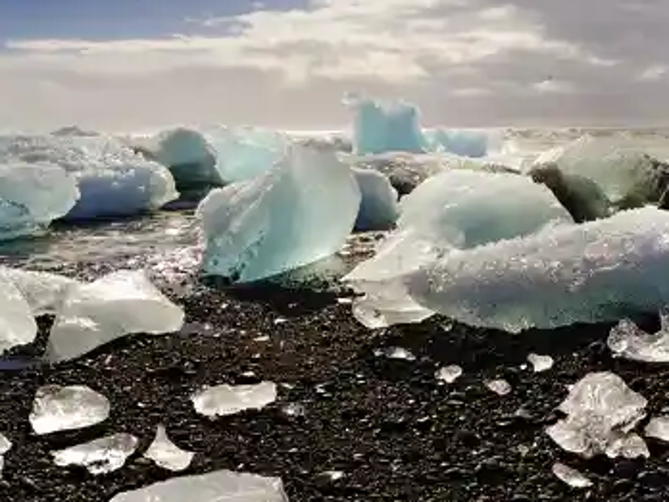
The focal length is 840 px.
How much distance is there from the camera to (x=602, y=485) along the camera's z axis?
116 inches

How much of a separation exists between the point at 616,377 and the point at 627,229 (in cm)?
176

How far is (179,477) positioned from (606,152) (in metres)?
6.61

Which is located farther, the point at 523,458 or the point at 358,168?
the point at 358,168

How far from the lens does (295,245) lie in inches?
285

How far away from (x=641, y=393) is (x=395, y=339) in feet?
4.96

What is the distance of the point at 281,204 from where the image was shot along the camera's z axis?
23.5 feet

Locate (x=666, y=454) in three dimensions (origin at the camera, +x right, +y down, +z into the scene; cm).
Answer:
(127, 78, 314)

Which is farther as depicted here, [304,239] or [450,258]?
[304,239]

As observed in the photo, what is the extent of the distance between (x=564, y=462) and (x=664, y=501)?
0.43 m

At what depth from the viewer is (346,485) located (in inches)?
124

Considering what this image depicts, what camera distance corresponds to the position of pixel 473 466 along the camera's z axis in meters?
3.21

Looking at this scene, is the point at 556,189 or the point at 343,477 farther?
the point at 556,189

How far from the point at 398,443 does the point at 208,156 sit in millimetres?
14544

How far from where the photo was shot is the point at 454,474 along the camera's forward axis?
10.4ft

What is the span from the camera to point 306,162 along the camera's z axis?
735 centimetres

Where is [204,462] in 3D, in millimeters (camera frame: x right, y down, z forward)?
(-472, 798, 3434)

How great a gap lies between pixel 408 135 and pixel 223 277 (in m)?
11.8

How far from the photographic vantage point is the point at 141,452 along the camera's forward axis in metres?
3.56

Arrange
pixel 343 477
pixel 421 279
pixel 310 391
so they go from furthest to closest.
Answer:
pixel 421 279
pixel 310 391
pixel 343 477

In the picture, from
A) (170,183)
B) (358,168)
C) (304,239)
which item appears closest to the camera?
(304,239)

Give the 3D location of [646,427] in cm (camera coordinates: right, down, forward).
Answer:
(129, 73, 338)

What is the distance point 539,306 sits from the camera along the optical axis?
4899mm
